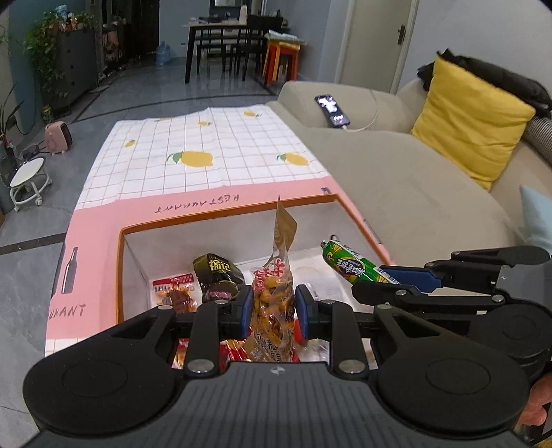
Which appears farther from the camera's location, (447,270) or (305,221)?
(305,221)

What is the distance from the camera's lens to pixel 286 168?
0.597 meters

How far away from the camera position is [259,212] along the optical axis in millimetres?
326

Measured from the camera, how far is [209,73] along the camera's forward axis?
2.922m

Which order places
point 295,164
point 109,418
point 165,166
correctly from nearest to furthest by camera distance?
1. point 109,418
2. point 165,166
3. point 295,164

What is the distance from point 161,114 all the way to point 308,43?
5.269 feet

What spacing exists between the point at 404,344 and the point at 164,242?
30.2cm

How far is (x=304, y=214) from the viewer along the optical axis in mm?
358

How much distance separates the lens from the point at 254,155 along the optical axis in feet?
2.050

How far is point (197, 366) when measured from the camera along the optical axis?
60 millimetres

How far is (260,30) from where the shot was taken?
226.0 centimetres

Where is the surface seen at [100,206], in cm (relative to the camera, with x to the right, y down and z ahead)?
(-36.7, -4.8, 44.3)

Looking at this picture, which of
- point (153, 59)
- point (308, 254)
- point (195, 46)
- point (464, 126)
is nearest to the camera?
point (308, 254)

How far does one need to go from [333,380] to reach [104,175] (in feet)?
2.157

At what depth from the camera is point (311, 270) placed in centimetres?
39.6

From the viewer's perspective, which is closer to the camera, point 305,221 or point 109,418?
point 109,418

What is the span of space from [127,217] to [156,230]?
0.661 ft

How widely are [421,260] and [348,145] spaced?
1.436 feet

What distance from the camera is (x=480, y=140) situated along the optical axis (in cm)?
65.4

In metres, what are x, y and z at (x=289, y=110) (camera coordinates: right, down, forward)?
(0.050, -0.470, 0.933)

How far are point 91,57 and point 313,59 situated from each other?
9.356 ft

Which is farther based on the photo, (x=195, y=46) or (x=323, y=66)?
(x=195, y=46)

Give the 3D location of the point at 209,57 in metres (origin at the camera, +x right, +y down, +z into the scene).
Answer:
(-1.171, -3.000, 3.639)
